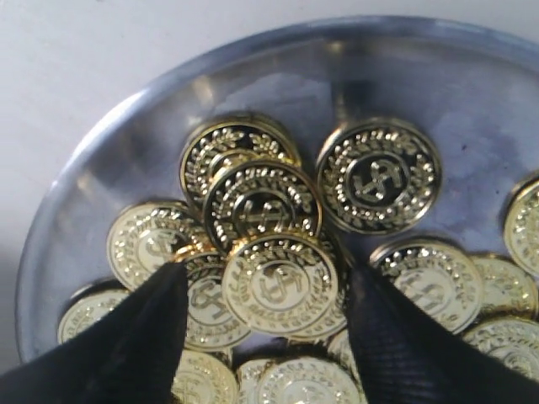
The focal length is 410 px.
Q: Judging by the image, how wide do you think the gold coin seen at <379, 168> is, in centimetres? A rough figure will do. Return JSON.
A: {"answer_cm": 3}
